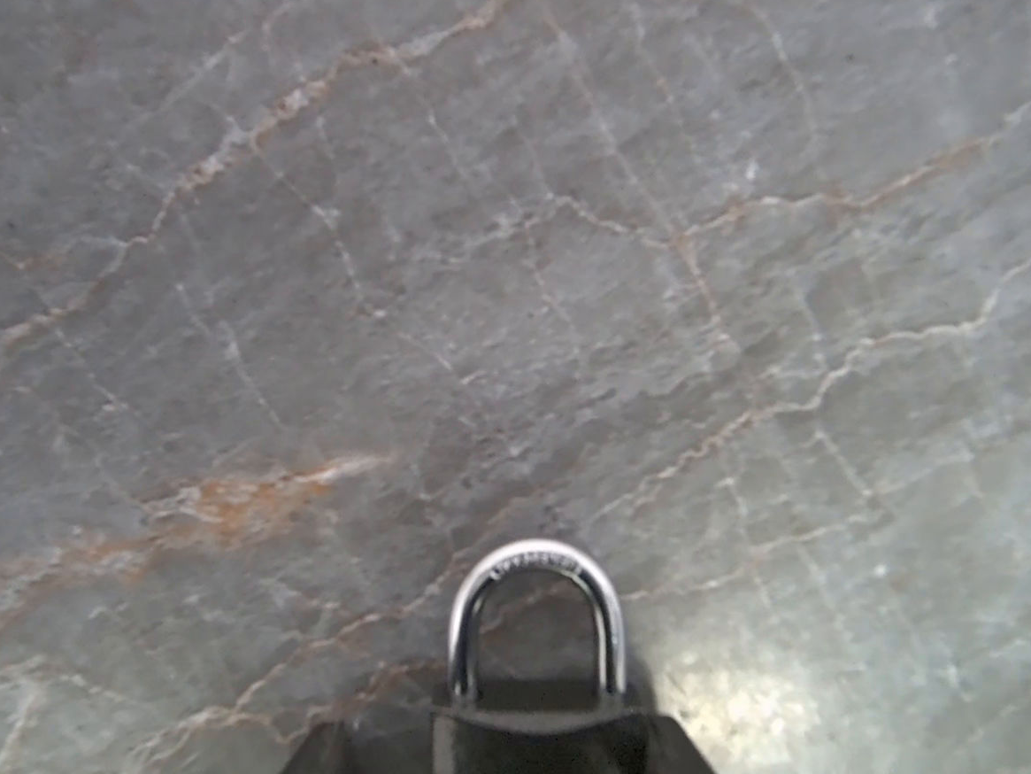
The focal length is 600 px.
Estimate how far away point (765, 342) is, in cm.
9.4
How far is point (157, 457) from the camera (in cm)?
9.7
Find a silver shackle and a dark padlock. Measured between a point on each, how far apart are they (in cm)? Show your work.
Silver shackle: at (534, 553), depth ≈ 9.6 cm
Dark padlock: at (534, 746), depth ≈ 8.5 cm
Offset across the image ≈ 2.3 cm
Depth offset = 9.6 − 8.5 = 1.1 cm
Straight-line distance = √(offset across the image² + depth offset²) = √(2.3² + 1.1²) = 2.5 cm
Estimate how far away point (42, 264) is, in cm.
9.5
